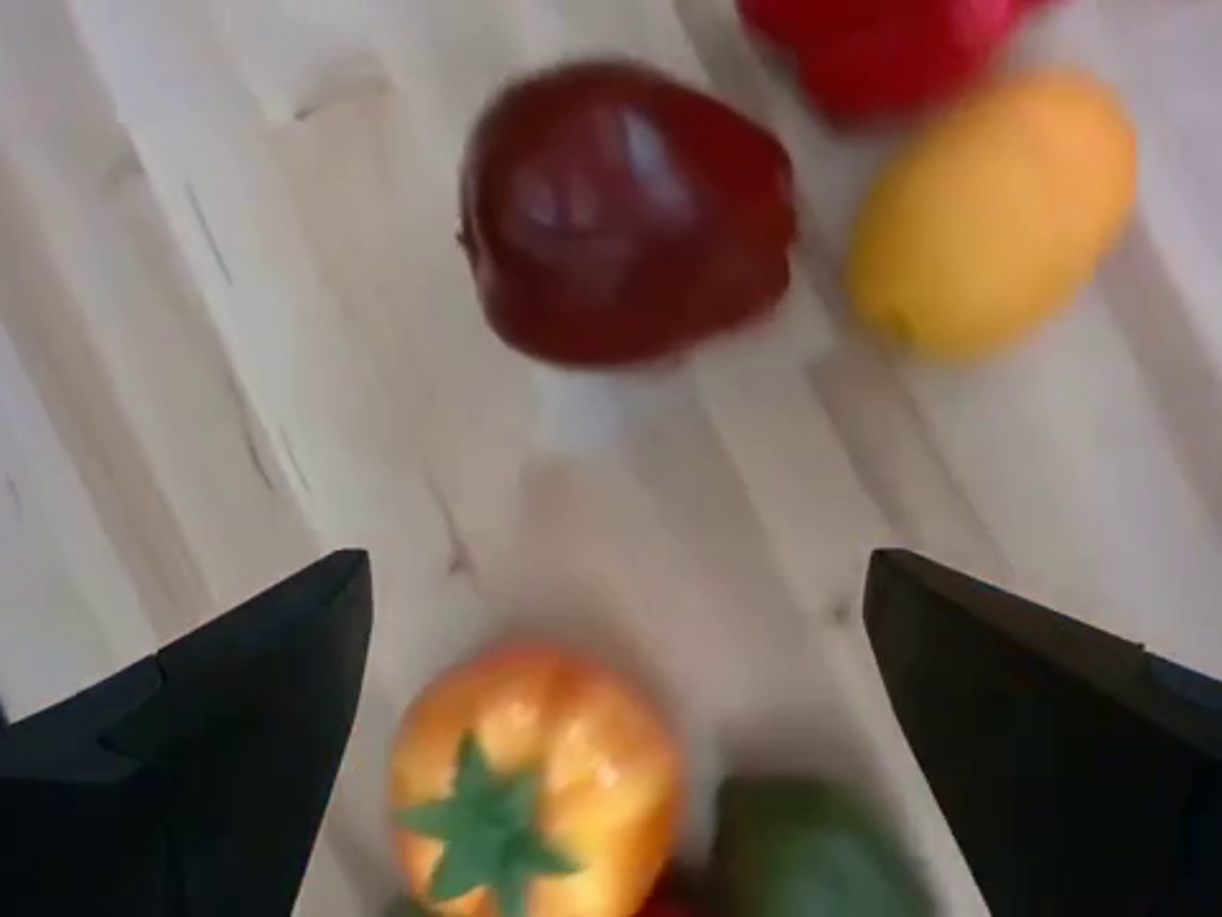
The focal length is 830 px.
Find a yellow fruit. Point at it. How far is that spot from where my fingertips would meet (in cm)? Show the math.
Where the fingertips would meet: at (642, 594), depth ≈ 10.9 cm
Yellow fruit: at (999, 205), depth ≈ 18.6 cm
Ahead = object depth − fingertip depth = 18.6 − 10.9 = 7.7 cm
Right of the fingertips ≈ 8.8 cm
Down from the fingertips ≈ -7.4 cm
Distance = √(ahead² + right² + down²) = √(7.7² + 8.8² + (-7.4)²) = 13.8 cm
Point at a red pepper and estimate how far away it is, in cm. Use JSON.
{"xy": [889, 54], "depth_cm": 19.2}
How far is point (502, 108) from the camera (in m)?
0.20
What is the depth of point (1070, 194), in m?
0.18
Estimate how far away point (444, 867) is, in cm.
21.1
